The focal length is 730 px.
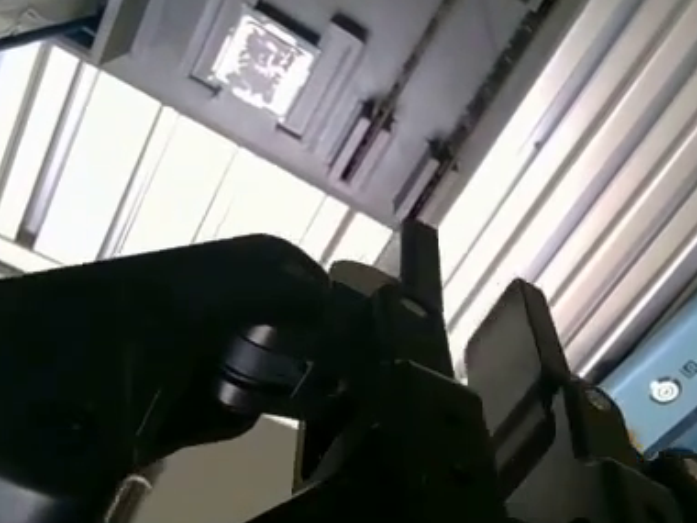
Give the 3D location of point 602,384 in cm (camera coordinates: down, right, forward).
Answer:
(6.7, 13.8, 37.8)

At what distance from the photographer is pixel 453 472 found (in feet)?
0.260

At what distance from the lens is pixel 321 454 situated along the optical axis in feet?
0.341

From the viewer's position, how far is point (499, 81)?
0.331 meters

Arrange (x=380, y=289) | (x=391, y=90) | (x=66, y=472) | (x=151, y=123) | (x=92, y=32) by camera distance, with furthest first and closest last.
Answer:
1. (x=151, y=123)
2. (x=391, y=90)
3. (x=92, y=32)
4. (x=380, y=289)
5. (x=66, y=472)

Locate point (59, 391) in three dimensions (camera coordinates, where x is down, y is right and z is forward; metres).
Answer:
(0.013, -0.029, 0.076)

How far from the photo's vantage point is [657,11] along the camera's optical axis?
32.0 centimetres

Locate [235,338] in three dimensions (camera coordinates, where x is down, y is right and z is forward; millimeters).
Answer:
(11, -15, 101)

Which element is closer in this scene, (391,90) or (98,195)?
(391,90)

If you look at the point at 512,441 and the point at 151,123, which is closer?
the point at 512,441

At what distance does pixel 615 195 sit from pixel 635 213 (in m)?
0.016

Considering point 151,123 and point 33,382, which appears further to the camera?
point 151,123

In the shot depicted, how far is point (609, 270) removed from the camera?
1.238 feet

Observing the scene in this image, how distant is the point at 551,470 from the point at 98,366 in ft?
0.216

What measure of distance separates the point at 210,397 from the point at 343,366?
0.019 metres

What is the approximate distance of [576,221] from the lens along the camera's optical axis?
14.44 inches

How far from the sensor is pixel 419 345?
0.104 meters

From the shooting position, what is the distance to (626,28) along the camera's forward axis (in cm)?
32.5

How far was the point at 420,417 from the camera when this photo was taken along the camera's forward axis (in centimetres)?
8.6

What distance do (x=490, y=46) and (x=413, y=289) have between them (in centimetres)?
23.6

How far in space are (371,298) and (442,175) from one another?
0.751ft

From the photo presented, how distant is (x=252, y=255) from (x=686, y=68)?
29.4cm

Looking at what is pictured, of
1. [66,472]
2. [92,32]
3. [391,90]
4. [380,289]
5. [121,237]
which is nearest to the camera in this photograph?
[66,472]
